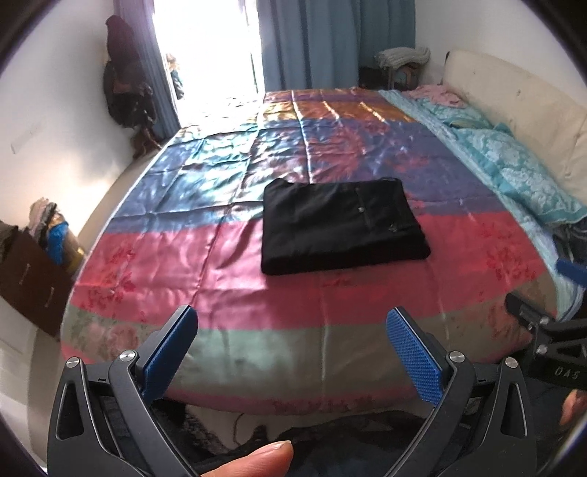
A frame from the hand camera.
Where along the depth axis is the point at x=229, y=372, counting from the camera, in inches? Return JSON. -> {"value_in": 10.9}
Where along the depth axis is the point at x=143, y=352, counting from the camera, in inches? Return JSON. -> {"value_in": 2.6}
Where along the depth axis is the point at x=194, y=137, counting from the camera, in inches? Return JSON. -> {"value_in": 35.6}
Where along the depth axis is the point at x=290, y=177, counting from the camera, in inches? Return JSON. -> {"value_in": 23.5}
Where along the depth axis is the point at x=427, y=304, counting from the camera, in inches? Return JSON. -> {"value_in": 12.5}
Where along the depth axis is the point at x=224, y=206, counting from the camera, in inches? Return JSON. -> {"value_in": 21.1}
